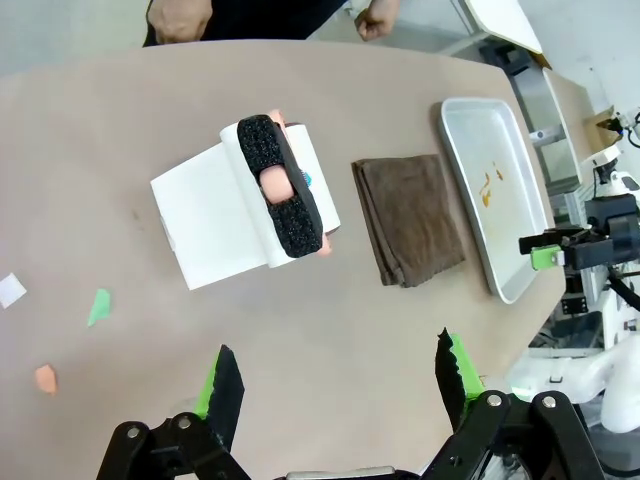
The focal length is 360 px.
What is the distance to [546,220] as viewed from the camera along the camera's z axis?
2.437 feet

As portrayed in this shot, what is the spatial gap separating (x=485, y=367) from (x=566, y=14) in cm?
384.8

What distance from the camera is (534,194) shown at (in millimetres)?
734

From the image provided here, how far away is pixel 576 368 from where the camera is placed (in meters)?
0.702

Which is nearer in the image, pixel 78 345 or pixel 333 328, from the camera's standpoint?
pixel 78 345

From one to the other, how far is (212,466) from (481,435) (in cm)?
6.9

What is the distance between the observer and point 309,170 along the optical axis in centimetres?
31.3

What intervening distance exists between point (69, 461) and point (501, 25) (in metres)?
1.437

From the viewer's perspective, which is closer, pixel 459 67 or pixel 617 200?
pixel 617 200

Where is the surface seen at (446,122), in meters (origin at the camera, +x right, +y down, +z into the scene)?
(0.190, -0.216, 0.526)

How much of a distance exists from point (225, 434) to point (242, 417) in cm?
23.3

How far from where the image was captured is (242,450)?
0.311 m

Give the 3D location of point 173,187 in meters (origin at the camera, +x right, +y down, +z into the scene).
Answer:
(-0.130, -0.060, 0.284)

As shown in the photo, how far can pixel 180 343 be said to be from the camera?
0.292 metres

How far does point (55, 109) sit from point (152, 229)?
14.9 cm

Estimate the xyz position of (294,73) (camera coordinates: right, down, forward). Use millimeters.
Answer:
(-39, -221, 393)

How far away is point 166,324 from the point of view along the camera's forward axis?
0.942ft

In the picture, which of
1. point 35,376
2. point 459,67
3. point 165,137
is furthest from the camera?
point 459,67

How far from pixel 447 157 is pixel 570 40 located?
3.612 meters

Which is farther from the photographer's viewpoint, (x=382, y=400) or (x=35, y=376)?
(x=382, y=400)

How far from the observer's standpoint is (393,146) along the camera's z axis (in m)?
0.478

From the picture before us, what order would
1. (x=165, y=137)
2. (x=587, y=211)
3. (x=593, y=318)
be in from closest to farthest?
(x=165, y=137), (x=587, y=211), (x=593, y=318)

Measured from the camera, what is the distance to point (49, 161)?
0.236m
